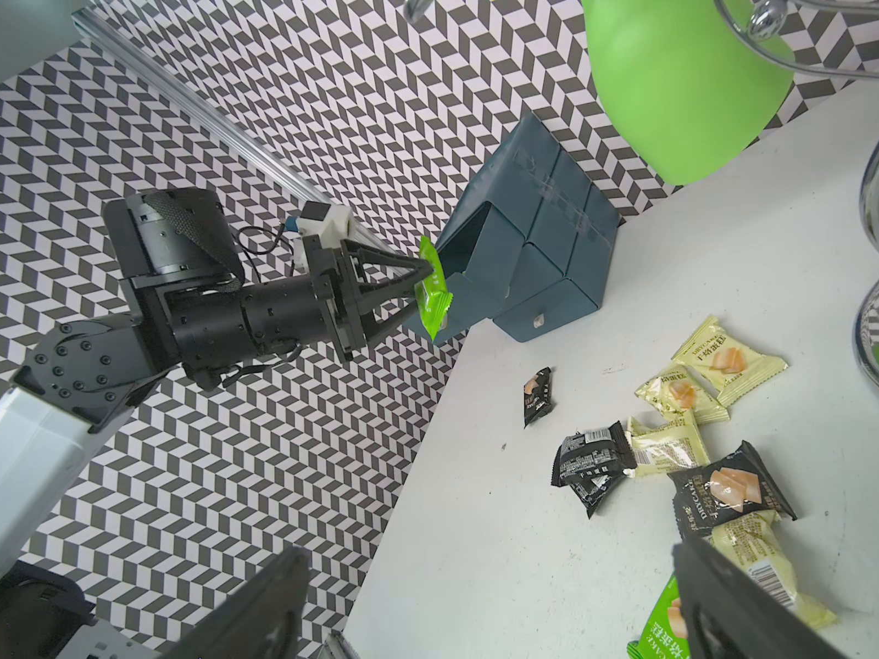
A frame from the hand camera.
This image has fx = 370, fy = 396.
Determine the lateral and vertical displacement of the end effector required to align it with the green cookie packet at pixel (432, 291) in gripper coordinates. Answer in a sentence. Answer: Move the gripper 36 millimeters to the left and 25 millimeters down.
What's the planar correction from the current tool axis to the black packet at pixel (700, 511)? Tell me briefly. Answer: Go 165 millimeters to the right and 135 millimeters down.
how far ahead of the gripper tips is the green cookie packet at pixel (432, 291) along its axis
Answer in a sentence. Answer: Counting only the direction the gripper points, the green cookie packet at pixel (432, 291) is ahead of the jaw tips by 262 millimeters.
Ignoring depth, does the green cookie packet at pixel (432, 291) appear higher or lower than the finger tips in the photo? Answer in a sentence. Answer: In the photo, the green cookie packet at pixel (432, 291) appears higher than the finger tips.
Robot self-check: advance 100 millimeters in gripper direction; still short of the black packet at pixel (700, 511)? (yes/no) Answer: yes
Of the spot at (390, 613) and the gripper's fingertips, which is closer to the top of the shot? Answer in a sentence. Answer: The gripper's fingertips are nearer the top of the shot than the spot at (390, 613).
